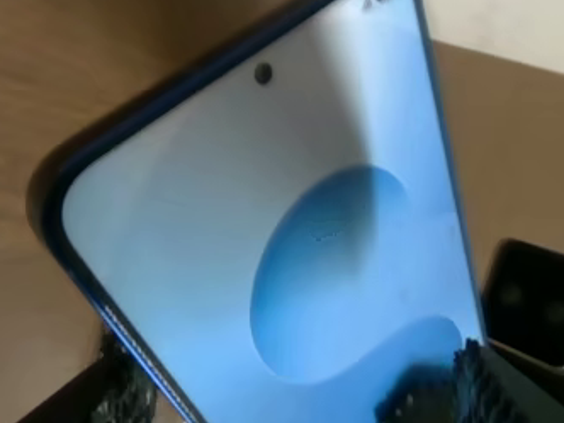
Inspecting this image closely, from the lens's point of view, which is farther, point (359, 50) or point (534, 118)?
point (534, 118)

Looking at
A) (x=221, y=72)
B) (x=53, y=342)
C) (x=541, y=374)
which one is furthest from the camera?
(x=53, y=342)

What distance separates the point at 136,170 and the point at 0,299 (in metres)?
0.27

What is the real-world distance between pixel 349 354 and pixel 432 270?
27 mm

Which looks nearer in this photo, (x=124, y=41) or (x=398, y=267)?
(x=398, y=267)

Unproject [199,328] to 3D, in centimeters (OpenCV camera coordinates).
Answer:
(-1.3, 1.8, 8.9)

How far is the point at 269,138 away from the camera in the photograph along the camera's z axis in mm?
86

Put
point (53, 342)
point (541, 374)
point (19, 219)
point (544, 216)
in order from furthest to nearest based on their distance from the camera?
point (544, 216) > point (53, 342) > point (19, 219) > point (541, 374)

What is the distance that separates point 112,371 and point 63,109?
0.24 metres

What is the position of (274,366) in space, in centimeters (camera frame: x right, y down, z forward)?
(-0.1, 2.8, 10.4)

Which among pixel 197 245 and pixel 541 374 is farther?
pixel 541 374

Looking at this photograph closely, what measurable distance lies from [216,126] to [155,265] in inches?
0.86

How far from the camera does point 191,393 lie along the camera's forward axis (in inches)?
3.62

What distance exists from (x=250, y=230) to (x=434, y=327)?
6.5cm

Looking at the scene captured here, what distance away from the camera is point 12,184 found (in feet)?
0.93

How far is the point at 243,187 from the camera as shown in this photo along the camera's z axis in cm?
8.6

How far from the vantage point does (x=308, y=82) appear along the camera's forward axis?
0.284 ft

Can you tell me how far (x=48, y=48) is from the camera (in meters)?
0.27

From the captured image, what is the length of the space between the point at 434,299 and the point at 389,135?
47 millimetres

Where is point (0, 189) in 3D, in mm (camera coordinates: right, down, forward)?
(-139, -11, 278)

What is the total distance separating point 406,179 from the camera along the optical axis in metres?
0.11

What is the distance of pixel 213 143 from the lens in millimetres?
80

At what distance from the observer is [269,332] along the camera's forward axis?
0.327 feet
